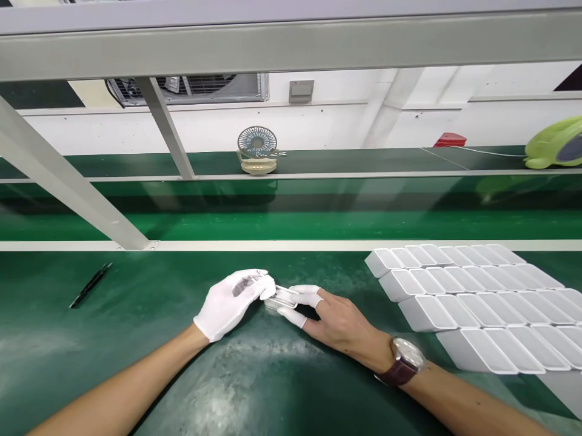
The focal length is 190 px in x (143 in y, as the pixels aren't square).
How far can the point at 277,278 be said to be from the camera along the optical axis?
0.395m

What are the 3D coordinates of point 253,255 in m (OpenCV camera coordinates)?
(-0.090, 0.117, 0.441)

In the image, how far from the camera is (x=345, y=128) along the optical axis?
2.120 m

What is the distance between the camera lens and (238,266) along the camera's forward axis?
41.2cm

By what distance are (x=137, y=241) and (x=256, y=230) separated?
0.297 m

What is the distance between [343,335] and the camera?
9.99 inches

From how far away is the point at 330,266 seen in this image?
434mm

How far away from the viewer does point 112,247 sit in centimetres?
40.8

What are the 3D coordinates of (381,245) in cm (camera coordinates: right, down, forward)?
(18.6, 7.6, 43.9)

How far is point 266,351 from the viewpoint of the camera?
28.5cm

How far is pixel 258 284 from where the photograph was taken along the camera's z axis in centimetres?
29.7

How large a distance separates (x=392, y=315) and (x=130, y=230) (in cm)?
57.1

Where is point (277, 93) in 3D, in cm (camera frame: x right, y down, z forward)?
(-12.6, -147.5, 171.9)

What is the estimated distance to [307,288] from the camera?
306 mm

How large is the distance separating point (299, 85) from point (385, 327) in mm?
2186
